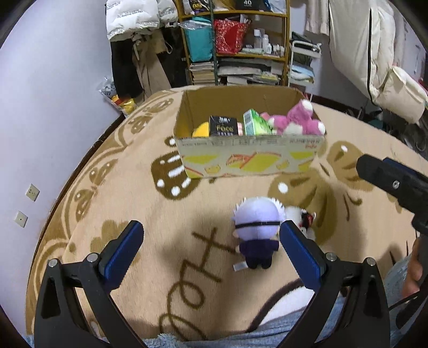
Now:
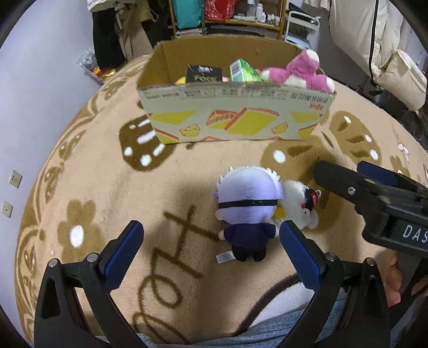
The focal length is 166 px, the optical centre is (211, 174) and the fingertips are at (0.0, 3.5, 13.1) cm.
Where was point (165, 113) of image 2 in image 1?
[195, 156]
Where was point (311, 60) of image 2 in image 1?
[305, 110]
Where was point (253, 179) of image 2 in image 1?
[261, 206]
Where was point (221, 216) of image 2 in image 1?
[237, 234]
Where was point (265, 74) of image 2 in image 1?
[271, 121]
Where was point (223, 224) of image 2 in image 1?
[238, 240]
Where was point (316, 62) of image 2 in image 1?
[310, 111]
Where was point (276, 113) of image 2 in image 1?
[279, 154]
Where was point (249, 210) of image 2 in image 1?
[258, 229]
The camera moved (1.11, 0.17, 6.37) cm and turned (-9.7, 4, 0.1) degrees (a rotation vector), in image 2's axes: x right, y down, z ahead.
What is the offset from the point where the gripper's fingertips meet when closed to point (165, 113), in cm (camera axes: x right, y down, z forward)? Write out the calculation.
In image 1: (195, 156)
Lens distortion: too large to triangulate
Depth by eye ≈ 17.9 cm
Right of the camera ≈ -5.4 cm
Down from the camera ≈ -7.2 cm
Offset = (right, down, depth) - fingertips = (-5.4, -7.2, 17.9) - (0.0, 3.5, 13.1) = (-5.4, -10.7, 4.8) cm
Between the fingers? no
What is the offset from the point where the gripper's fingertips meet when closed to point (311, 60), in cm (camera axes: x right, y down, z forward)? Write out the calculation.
In image 1: (305, 110)
Lens distortion: too large to triangulate
Depth by eye ≈ 13.1 cm
Right of the camera ≈ 11.5 cm
Down from the camera ≈ -13.2 cm
Offset = (right, down, depth) - fingertips = (11.5, -13.2, 13.1) - (0.0, 3.5, 13.1) = (11.5, -16.7, 0.0) cm
Between the fingers? no
